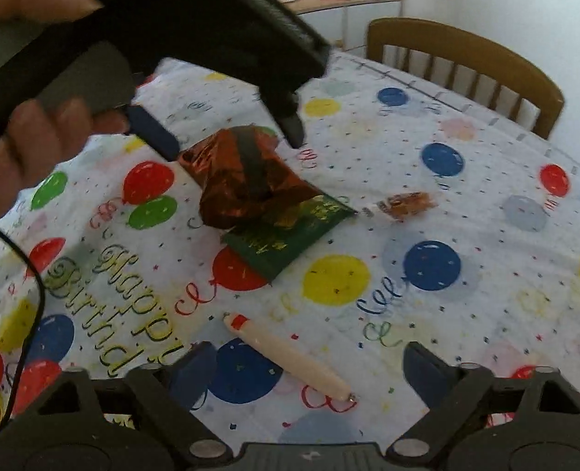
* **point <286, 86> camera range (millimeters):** 150
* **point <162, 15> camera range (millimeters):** 106
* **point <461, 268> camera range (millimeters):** 210
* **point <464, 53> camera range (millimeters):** 561
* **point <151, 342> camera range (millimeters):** 183
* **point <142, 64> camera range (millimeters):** 129
